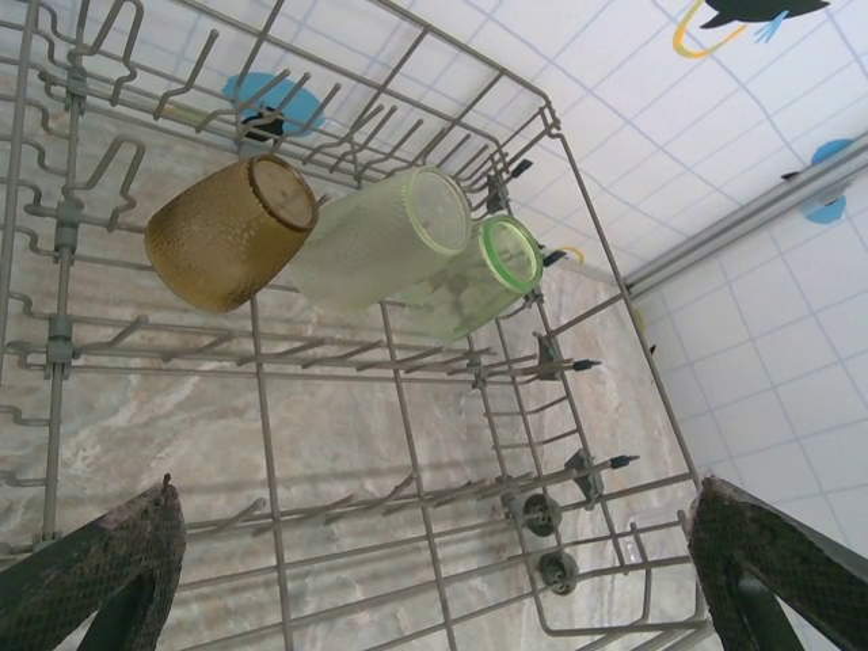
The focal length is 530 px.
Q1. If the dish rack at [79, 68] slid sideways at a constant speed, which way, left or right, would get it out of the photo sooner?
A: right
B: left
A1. B

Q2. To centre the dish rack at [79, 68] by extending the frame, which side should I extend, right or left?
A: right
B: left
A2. B

